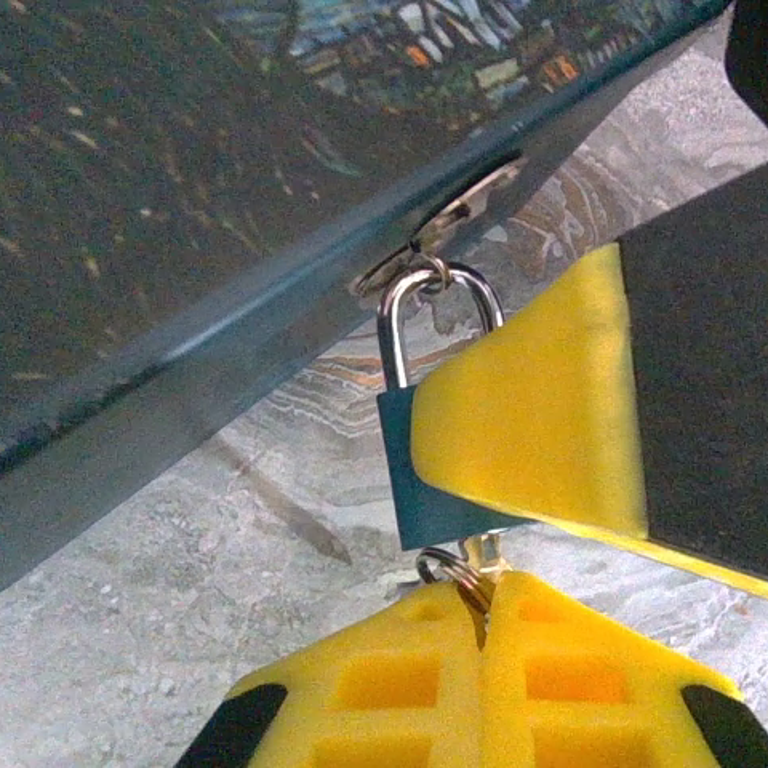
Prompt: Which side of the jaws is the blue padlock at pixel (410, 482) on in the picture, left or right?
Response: Left.

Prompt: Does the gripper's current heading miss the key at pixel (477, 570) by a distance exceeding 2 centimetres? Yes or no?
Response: No.

